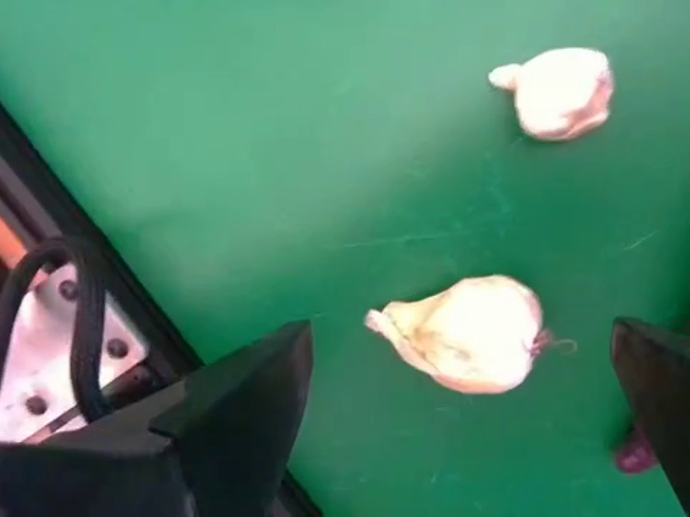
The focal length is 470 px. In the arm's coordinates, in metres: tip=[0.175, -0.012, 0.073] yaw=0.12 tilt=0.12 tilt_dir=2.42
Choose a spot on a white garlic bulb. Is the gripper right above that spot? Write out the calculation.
White garlic bulb: pixel (470, 333)
Going straight down, the gripper lands at: (458, 275)
Error right in the picture ≈ 0.004 m
Error up in the picture ≈ -0.017 m
Picture right, in the arm's axes = (cos(yaw), sin(yaw)) = (cos(0.12), sin(0.12)) = (0.993, 0.120)
Picture up, in the arm's axes = (-sin(yaw), cos(yaw)) = (-0.120, 0.993)
Move = error right * picture right + error up * picture up = 0.004 * (0.993, 0.120) + (-0.017) * (-0.120, 0.993) = (0.006, -0.016) m
Goal = tip + move = (0.175, -0.012) + (0.006, -0.016) = (0.181, -0.028) m
Length of the move = sqrt(0.006^2 + (-0.016)^2) = 0.017 m
Lined up (within 0.02 m)? 0.017 < 0.02, so yes
